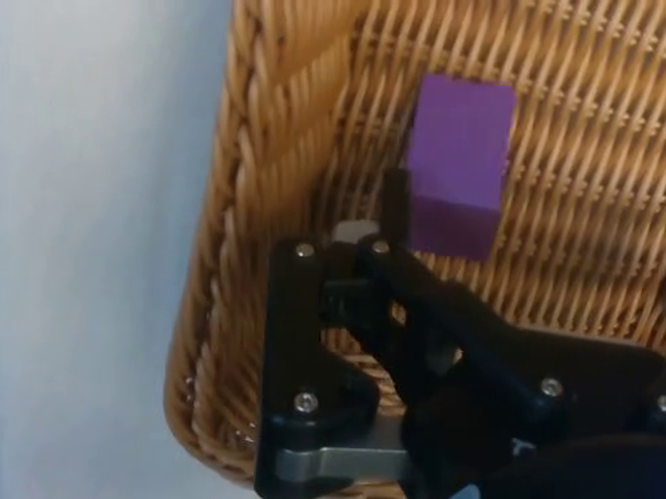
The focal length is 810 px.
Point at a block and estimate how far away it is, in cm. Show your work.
Location: (457, 164)
Endpoints: (441, 255), (468, 80)
Size in pixels = √((468 − 441)² + (255 − 80)²) = 177 px
Physical size ≈ 5.8 cm
Depth = focal length × physical size / size in pixels = 810 × 5.8 / 177 = 26.5 cm
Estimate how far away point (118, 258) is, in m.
0.309
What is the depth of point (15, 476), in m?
0.367
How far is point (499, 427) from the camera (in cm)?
14.0
